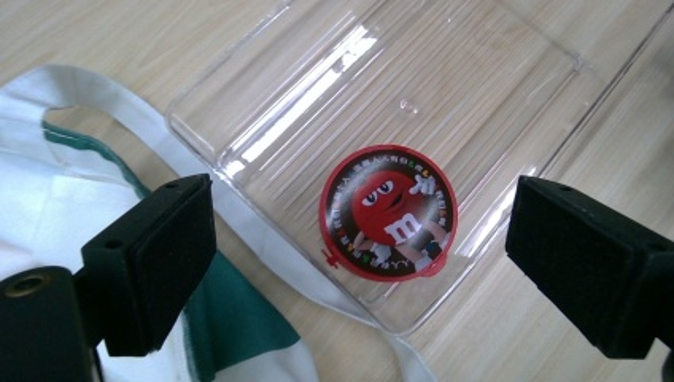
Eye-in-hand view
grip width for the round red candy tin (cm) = 6
